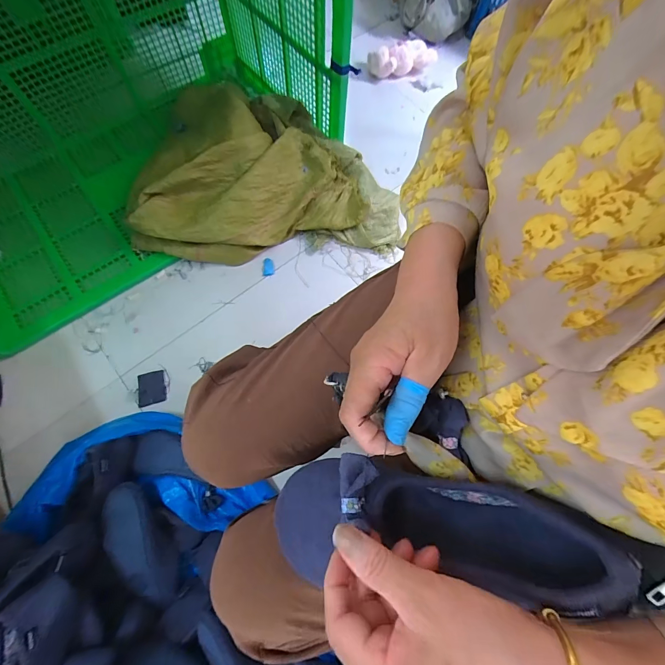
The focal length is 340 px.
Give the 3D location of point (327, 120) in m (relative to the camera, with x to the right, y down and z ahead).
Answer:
(-0.014, -0.599, 0.957)

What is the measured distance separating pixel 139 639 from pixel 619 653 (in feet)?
2.352

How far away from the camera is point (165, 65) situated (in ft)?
3.423

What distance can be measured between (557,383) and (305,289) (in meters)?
0.758

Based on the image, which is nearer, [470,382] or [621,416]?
[621,416]

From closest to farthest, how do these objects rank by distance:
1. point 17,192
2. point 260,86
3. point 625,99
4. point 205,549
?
1. point 625,99
2. point 205,549
3. point 17,192
4. point 260,86

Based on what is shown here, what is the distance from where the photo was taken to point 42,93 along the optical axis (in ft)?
2.951

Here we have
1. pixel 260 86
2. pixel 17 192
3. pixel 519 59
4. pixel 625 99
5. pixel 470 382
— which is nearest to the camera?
pixel 625 99

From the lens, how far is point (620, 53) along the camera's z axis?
15.9 centimetres

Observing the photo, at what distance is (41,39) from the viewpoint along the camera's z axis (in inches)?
32.32

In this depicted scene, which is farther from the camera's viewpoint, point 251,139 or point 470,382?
point 251,139

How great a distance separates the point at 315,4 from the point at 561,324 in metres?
0.910

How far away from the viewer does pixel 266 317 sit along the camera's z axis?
883 mm

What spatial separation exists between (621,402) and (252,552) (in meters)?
0.293

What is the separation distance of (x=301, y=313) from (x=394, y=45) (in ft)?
3.316

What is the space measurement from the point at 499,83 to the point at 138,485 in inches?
32.51

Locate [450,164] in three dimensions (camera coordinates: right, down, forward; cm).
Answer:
(10.0, -14.2, 28.7)

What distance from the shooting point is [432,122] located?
327 millimetres

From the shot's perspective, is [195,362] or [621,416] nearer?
[621,416]

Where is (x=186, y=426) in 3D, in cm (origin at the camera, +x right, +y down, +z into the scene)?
(-15.0, 9.6, 34.6)

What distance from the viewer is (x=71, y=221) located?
0.937m

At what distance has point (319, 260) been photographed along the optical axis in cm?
94.3

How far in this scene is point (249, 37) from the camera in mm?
1027
